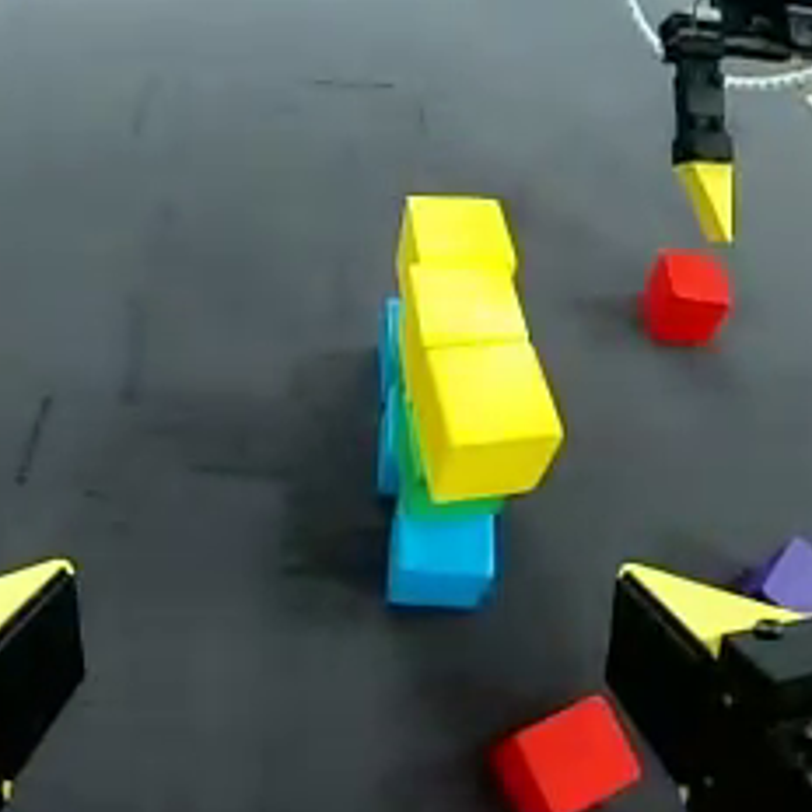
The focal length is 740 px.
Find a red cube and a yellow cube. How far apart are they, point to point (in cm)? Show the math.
Red cube: at (561, 764), depth ≈ 17.3 cm
Yellow cube: at (484, 411), depth ≈ 18.2 cm
Offset in the image plane ≈ 10.6 cm
Depth offset = 18.2 - 17.3 = 0.9 cm
Straight-line distance = √(offset in the image plane² + depth offset²) = √(10.6² + 0.9²) = 10.6 cm
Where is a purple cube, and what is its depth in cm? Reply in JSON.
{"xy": [792, 579], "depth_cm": 21.1}
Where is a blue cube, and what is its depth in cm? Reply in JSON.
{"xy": [435, 554], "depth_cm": 21.6}
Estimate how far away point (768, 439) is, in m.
0.287
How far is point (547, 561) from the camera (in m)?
0.247
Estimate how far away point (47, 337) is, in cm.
29.6
